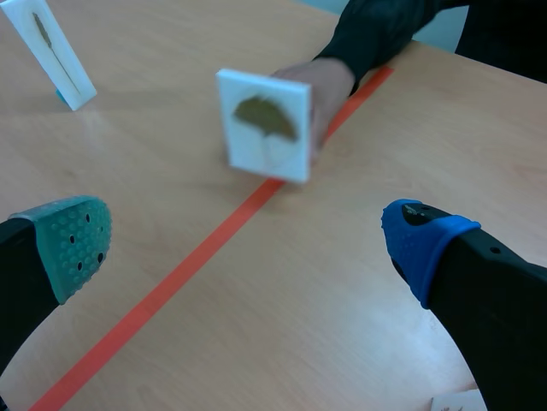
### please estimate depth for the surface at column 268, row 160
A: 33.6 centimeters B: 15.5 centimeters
A

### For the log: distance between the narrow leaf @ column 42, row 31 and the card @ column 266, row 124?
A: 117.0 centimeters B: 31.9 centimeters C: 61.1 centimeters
B

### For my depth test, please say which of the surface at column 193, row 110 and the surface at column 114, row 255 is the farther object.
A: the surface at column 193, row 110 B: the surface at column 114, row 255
A

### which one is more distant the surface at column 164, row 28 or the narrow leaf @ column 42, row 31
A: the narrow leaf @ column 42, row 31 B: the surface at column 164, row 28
B

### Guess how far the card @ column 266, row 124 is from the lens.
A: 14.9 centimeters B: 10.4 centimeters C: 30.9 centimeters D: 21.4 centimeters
C

